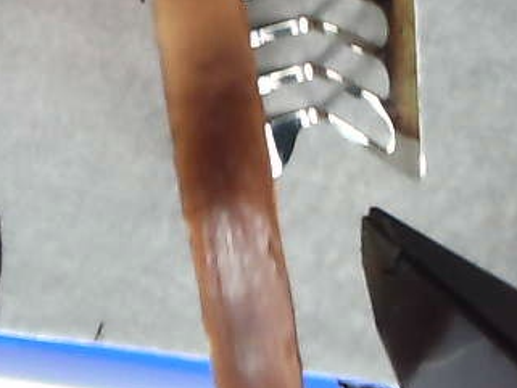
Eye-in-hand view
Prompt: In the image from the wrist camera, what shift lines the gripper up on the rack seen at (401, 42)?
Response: 70 mm to the right, then 1 mm up

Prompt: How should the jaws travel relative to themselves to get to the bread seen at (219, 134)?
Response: 6 mm to the right, then 16 mm up, then 17 mm forward

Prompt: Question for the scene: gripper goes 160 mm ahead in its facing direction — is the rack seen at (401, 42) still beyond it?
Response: nope

